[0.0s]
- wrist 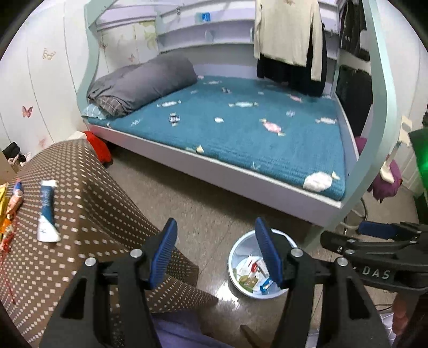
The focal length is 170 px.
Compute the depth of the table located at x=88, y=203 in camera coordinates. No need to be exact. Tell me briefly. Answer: Around 129 millimetres.
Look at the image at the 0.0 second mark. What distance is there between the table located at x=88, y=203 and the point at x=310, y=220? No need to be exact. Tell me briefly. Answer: Just about 633 millimetres.
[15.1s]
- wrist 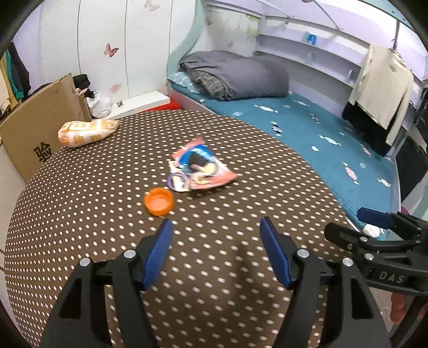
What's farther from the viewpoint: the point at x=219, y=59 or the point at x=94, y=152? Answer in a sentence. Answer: The point at x=219, y=59 is more distant.
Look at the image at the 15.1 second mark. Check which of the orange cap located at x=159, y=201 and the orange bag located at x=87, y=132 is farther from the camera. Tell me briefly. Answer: Farther: the orange bag
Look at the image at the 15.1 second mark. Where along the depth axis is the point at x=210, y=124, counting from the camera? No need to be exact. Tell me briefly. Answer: Close to 296 millimetres.
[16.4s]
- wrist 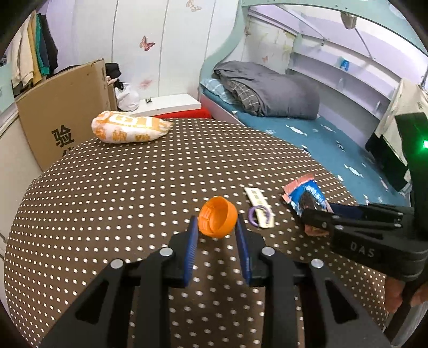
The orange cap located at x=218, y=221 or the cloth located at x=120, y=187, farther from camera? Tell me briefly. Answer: Looks like the cloth.
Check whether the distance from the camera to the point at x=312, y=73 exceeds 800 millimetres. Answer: Yep
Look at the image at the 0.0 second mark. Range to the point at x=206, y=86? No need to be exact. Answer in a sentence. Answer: I'd say 1256 millimetres.
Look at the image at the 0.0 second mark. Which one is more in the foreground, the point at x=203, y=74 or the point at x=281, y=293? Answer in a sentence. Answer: It looks like the point at x=281, y=293 is nearer.
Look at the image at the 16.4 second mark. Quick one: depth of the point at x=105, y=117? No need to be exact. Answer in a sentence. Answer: It's 192 millimetres away.
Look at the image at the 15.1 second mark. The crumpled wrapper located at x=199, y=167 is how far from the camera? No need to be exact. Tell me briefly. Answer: Looks like 193 millimetres.
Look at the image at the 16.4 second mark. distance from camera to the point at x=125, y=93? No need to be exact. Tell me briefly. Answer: Roughly 905 millimetres.
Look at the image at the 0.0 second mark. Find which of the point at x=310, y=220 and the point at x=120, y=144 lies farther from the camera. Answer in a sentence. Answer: The point at x=120, y=144 sits farther back.
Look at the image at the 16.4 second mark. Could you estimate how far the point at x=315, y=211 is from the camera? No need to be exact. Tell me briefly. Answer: 143 millimetres.
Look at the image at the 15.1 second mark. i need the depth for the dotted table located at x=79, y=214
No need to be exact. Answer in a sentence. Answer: I'd estimate 151 millimetres.
